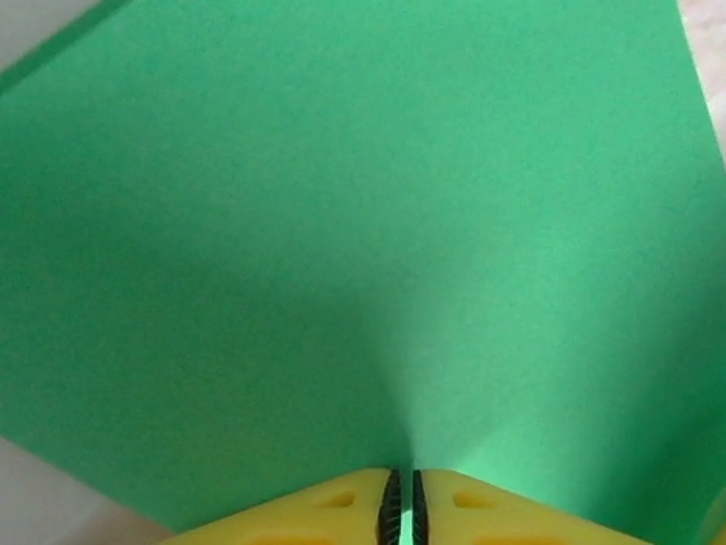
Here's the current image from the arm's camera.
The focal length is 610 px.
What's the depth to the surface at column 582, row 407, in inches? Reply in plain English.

Somewhere near 4.2 inches.

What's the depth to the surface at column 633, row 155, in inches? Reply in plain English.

Somewhere near 3.6 inches.

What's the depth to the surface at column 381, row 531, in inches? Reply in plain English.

Somewhere near 2.8 inches.

